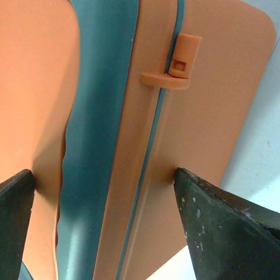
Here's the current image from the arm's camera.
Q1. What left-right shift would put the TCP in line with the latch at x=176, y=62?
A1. Right 3.0 cm

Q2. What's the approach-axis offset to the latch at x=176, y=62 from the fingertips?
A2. Approximately 1.4 cm

